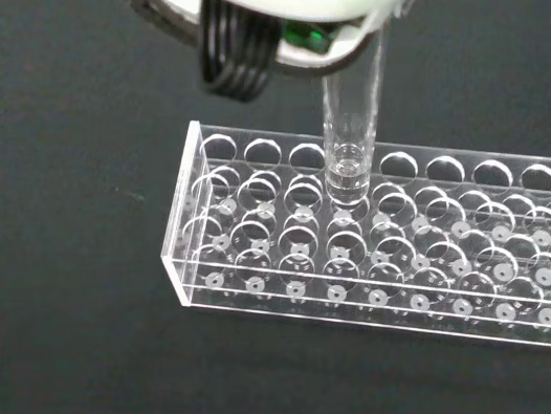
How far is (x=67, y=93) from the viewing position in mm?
434

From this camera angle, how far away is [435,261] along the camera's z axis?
0.372 m

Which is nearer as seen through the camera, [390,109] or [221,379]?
[221,379]

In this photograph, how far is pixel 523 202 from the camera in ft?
1.277

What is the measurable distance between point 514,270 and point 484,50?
6.52 inches

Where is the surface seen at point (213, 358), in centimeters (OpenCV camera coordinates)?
(-3.4, 8.3, 35.3)

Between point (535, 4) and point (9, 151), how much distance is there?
37.9 cm

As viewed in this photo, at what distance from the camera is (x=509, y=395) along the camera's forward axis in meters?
0.343

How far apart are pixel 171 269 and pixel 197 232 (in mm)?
50

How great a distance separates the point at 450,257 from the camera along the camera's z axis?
37.3 cm

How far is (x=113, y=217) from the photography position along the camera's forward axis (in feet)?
1.286

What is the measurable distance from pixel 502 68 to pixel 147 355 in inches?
11.79

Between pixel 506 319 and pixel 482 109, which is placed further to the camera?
pixel 482 109

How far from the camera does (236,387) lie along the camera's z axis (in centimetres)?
34.6

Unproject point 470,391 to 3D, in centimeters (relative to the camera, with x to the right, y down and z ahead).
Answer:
(10.4, 9.8, 34.4)

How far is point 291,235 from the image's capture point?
1.237ft

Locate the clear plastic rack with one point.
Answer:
[383,261]

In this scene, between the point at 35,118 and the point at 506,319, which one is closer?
the point at 506,319
